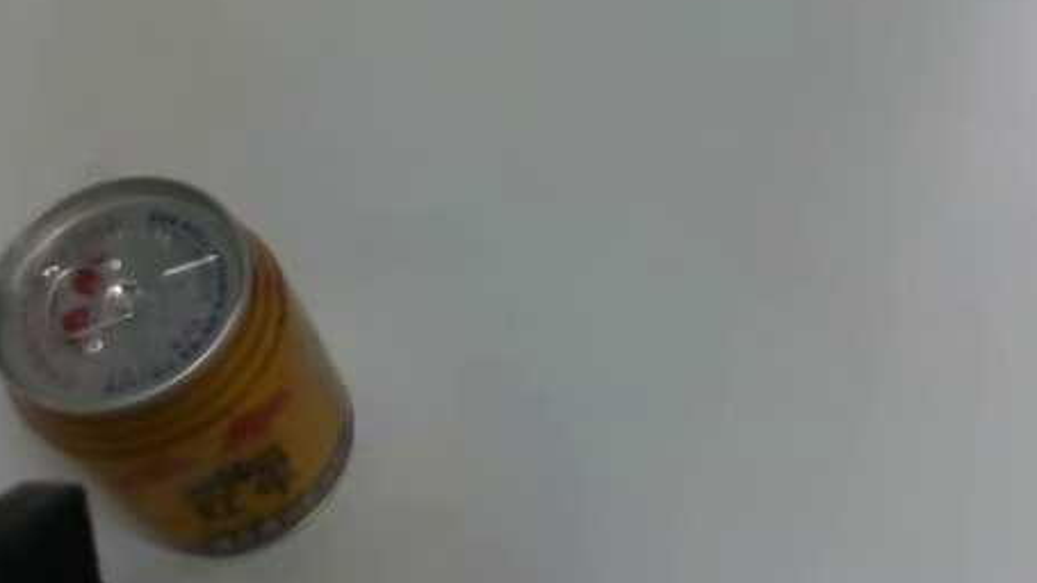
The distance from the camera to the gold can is 290 millimeters.
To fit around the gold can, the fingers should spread 60 millimeters.
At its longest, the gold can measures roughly 102 millimeters.
